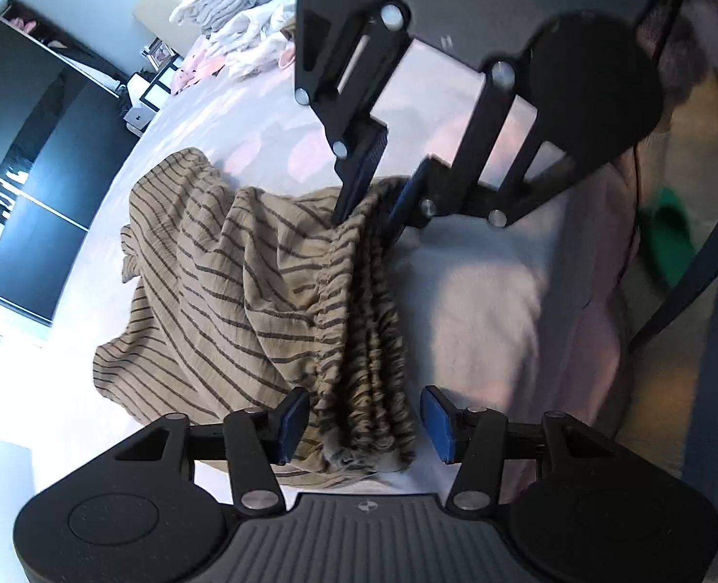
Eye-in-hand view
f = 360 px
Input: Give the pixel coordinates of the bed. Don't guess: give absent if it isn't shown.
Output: (486, 295)
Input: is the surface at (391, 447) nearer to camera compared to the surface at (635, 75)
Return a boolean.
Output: False
